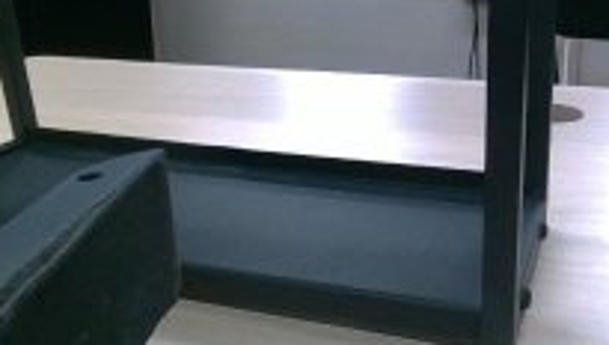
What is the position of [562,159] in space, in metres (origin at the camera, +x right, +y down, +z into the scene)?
(0.170, -0.008, 0.407)

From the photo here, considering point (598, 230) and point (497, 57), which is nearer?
point (497, 57)

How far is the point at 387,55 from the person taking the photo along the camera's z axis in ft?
5.85

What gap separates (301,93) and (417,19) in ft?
3.90

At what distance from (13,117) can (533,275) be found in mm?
338

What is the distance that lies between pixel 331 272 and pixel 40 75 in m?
0.56

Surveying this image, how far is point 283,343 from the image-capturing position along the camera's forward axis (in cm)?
25.2

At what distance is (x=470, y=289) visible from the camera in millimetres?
258

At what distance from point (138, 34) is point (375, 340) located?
1.44m

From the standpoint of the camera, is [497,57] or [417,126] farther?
[417,126]

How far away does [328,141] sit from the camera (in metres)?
0.48

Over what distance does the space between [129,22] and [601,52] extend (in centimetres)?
113.5

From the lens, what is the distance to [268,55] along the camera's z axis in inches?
76.23

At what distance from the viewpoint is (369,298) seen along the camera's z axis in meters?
0.25

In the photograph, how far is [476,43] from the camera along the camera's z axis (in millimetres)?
1664

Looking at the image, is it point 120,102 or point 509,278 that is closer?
point 509,278

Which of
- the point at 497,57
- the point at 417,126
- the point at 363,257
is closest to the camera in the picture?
the point at 497,57

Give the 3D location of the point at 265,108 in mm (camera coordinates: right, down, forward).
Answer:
(-31, -55, 567)

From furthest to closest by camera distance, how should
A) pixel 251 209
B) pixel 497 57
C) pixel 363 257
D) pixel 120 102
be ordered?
1. pixel 120 102
2. pixel 251 209
3. pixel 363 257
4. pixel 497 57

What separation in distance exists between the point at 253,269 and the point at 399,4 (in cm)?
153.7

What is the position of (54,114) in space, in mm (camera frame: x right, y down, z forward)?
(-206, -50, 584)

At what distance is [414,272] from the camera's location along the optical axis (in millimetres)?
274

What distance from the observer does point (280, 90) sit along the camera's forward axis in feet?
2.05
